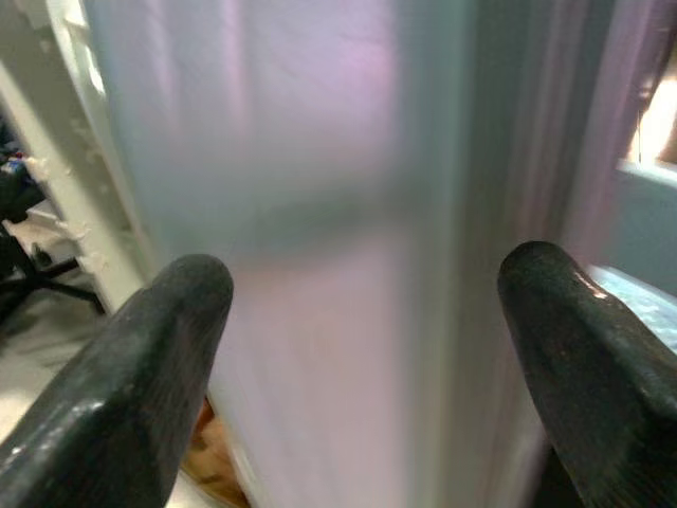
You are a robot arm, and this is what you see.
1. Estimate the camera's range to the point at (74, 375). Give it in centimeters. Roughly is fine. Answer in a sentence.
From the lens, the point at (74, 375) is about 6 cm away.
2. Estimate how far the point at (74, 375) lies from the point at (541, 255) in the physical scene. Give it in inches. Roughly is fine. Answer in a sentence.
In the real scene, the point at (541, 255) and the point at (74, 375) are separated by 3 in, point to point.
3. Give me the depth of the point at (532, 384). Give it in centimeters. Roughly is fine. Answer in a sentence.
The z-distance from the camera to the point at (532, 384) is 8 cm.
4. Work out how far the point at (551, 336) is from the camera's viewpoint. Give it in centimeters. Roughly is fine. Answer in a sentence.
The camera is separated from the point at (551, 336) by 8 cm.
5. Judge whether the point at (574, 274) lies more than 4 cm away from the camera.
yes
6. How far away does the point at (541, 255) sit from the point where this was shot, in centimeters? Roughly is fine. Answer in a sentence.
The camera sees the point at (541, 255) at a depth of 9 cm.
